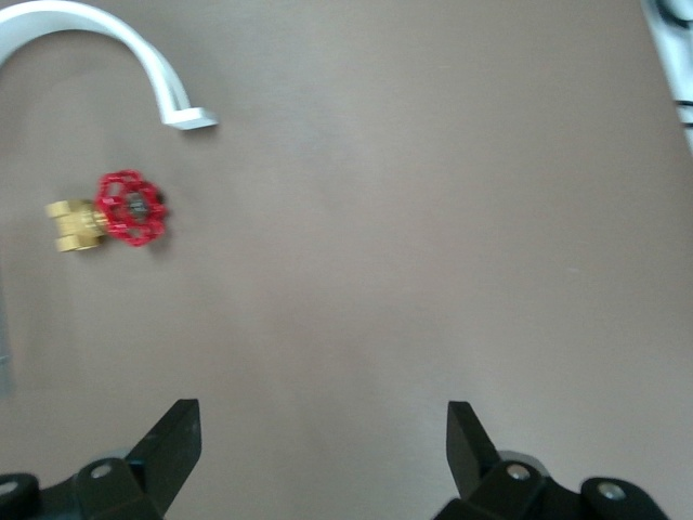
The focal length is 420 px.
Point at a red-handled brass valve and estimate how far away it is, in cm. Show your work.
Location: (126, 210)
Edges: (58, 229), (160, 199)
Size in pixels = √((160 - 58)² + (229 - 199)²) = 106 px
Real size ≈ 7.1 cm
Depth = focal length × real size / size in pixels = 420 × 7.1 / 106 = 28.1 cm
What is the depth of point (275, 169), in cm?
30.4
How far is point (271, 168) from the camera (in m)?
0.304
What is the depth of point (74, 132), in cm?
30.2
